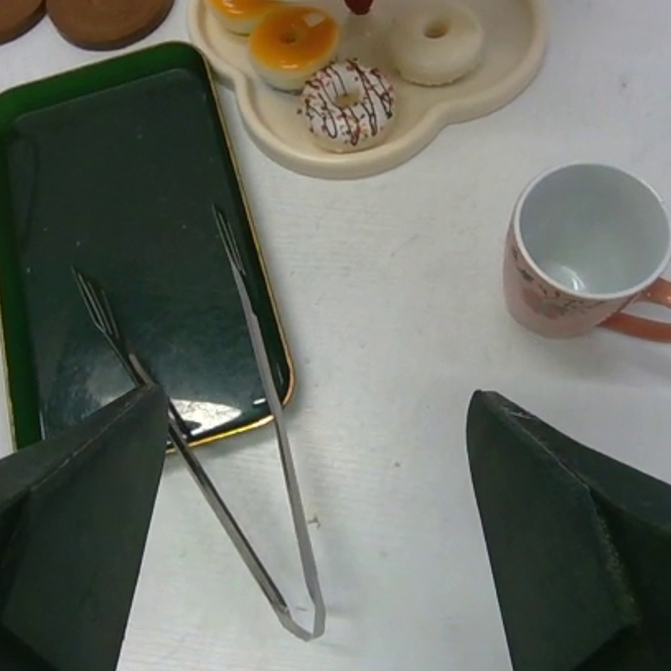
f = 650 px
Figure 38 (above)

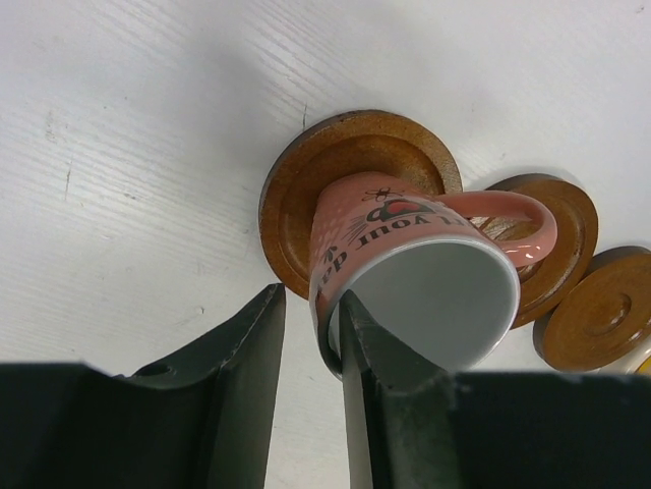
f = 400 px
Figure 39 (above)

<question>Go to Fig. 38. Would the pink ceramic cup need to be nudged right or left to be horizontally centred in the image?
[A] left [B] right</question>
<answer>[A] left</answer>
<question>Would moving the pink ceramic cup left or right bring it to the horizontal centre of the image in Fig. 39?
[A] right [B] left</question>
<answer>[B] left</answer>
